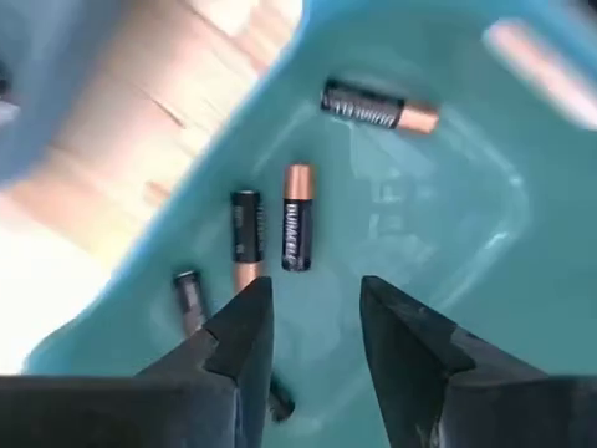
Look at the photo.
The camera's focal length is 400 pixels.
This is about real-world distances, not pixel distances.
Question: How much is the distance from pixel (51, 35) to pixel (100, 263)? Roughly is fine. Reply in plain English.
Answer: The Euclidean distance from pixel (51, 35) to pixel (100, 263) measures 11cm.

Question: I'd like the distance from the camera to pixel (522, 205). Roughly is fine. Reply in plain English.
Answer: Along the camera's viewing axis, pixel (522, 205) is 18cm out.

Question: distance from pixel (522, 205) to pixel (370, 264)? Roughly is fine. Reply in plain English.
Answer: Straight-line distance, pixel (522, 205) to pixel (370, 264): 7cm.

